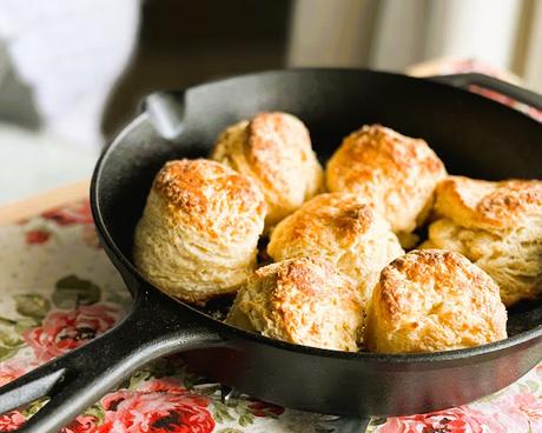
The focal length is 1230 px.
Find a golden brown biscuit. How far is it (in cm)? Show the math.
Position in the image: (199, 230)
Edges: (177, 297), (220, 164)
Span in pixels = √((220 − 177)² + (297 − 164)²) = 140 px
Actual span ≈ 6.6 cm
Depth = focal length × actual span ÷ span in pixels = 1230 × 6.6 ÷ 140 = 58.0 cm
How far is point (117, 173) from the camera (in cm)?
63.9
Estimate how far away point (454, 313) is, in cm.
53.0
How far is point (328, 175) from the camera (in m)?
0.658
